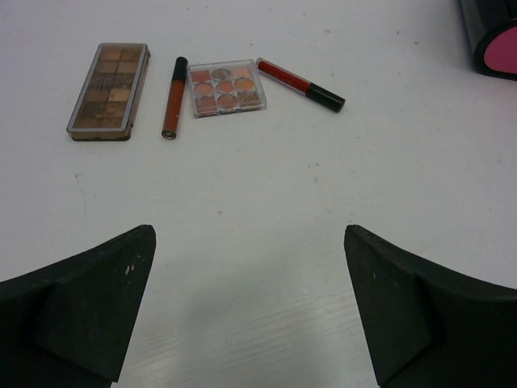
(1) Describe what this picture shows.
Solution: Two makeup palettes and two reddish capped tubes lie on a white surface, with dark gripper fingers in the foreground and part of a black and pink object at the top right.
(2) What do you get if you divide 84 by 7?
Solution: It's 12
(3) Which of the orange tube at (173, 98) and the long brown palette at (107, 90) is closer to the fingertips?
Solution: The orange tube
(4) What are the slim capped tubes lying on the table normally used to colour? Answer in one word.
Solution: Lips
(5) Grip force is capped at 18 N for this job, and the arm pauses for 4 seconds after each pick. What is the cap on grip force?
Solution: 18 N
(6) Sideways move to line up with the point at (492, 35), please. [cm]
Solution: 23.9 cm to the right
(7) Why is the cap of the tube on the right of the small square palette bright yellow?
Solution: It isn't yellow; that tube's cap is black.
(8) fingertips to the point at (492, 35), forward component along the tool axis only, in cm?
Solution: 24.3 cm
